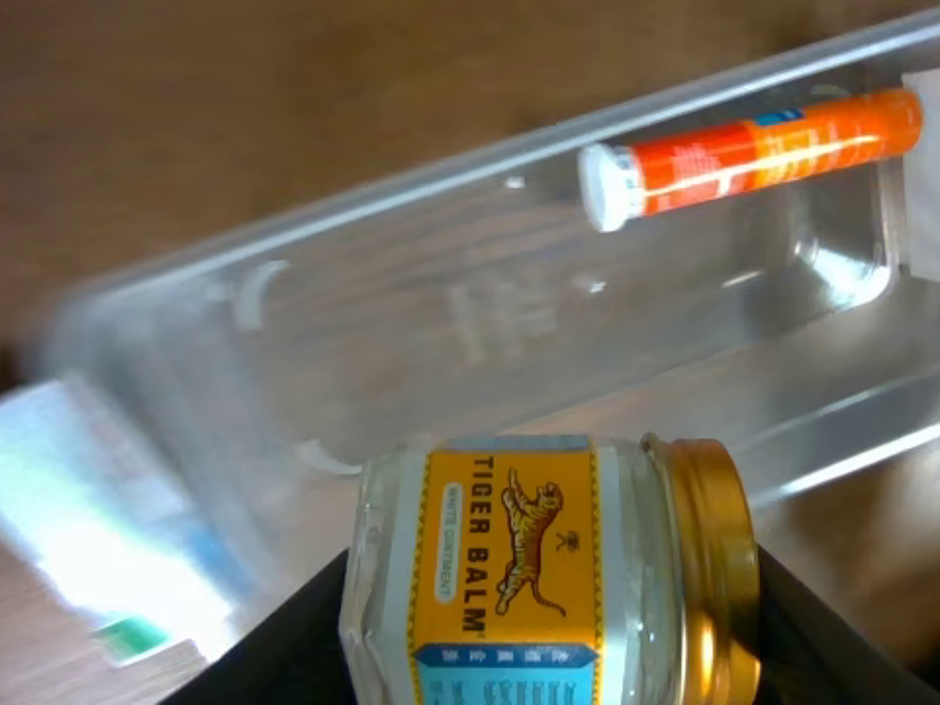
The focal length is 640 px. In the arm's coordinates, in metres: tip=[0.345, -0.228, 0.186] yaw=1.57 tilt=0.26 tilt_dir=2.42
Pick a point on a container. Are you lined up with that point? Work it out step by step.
Container: pixel (553, 570)
Where the gripper would land: (481, 317)
Error right in the image ≈ -0.003 m
Error up in the image ≈ 0.015 m (as if seen from straight overhead; perspective puts the point's pixel below the landing spot)
Image right, in the arm's axes = (cos(yaw), sin(yaw)) = (cos(1.57), sin(1.57)) = (0.001, 1.000)
Image up, in the arm's axes = (-sin(yaw), cos(yaw)) = (-1.000, 0.001)
Move = error right × image right + error up × image up = -0.003 × (0.001, 1.000) + 0.015 × (-1.000, 0.001) = (-0.015, -0.003) m
New position = tip + move = (0.345, -0.228) + (-0.015, -0.003) = (0.330, -0.231) m
Length of the move = √((-0.015)² + (-0.003)²) = 0.015 m
Lined up (within 0.02 m)? 0.015 < 0.02, so yes
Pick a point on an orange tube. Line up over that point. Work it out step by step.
Orange tube: pixel (655, 177)
Where the gripper would land: (481, 317)
Error right in the image ≈ 0.065 m
Error up in the image ≈ 0.060 m
Image right, in the arm's axes = (cos(yaw), sin(yaw)) = (cos(1.57), sin(1.57)) = (0.001, 1.000)
Image up, in the arm's axes = (-sin(yaw), cos(yaw)) = (-1.000, 0.001)
Move = error right × image right + error up × image up = 0.065 × (0.001, 1.000) + 0.060 × (-1.000, 0.001) = (-0.060, 0.065) m
New position = tip + move = (0.345, -0.228) + (-0.060, 0.065) = (0.285, -0.163) m
Length of the move = √((-0.060)² + 0.065²) = 0.088 m
Lined up before the move (within 0.02 m)? 0.088 ≥ 0.02, so no
